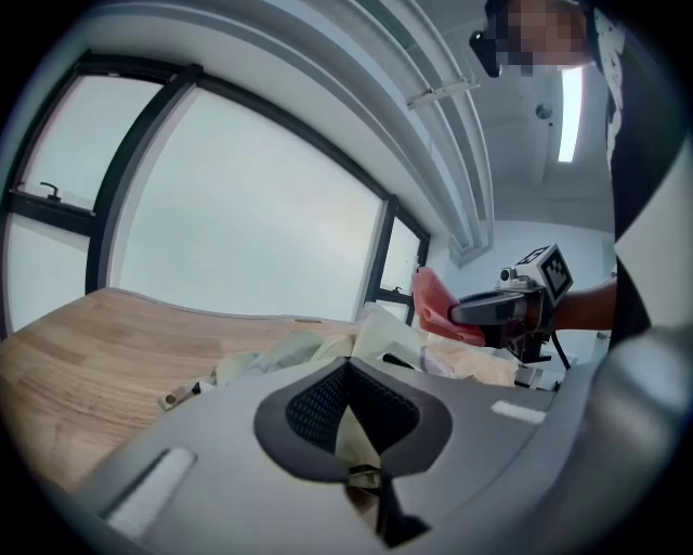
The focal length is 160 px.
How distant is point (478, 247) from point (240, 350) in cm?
301.7

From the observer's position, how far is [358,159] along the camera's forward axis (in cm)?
101.3

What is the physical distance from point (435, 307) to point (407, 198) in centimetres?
140.3

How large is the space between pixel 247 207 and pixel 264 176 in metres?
0.204

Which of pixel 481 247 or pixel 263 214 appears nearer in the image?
pixel 263 214

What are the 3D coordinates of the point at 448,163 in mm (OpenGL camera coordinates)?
(779, 847, -970)

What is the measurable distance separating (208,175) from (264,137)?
0.382 m

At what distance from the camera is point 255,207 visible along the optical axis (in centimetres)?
76.3

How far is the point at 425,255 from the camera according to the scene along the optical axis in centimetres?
189.0

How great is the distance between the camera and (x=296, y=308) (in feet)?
3.321

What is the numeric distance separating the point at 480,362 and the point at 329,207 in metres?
1.168

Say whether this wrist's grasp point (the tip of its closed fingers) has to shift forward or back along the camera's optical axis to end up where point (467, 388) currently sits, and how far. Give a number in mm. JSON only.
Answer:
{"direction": "back", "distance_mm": 54}

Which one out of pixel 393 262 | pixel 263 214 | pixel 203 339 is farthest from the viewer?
pixel 393 262

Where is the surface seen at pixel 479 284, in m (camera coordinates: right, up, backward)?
(2.010, -0.147, -2.059)

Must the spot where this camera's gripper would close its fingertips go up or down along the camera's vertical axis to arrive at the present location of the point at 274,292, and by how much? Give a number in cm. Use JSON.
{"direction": "down", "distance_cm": 4.8}

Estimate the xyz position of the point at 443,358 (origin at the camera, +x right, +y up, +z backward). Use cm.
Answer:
(34.7, -29.8, -49.3)

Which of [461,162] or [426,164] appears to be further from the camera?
[426,164]

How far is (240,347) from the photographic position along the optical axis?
291mm

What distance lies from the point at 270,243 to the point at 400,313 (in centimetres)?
152.8

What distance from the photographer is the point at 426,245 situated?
1.887 metres

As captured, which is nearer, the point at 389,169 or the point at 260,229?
the point at 260,229

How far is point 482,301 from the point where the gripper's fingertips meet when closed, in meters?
0.181

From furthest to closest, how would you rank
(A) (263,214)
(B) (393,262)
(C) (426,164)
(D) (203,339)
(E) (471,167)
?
(E) (471,167) > (B) (393,262) > (C) (426,164) > (A) (263,214) > (D) (203,339)

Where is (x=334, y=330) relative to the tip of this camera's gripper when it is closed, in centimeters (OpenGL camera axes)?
(-5.3, -15.4, -48.3)

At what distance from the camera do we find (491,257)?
1.993 metres

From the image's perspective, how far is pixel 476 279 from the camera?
209.9cm

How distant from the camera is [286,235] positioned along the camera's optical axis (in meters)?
0.902
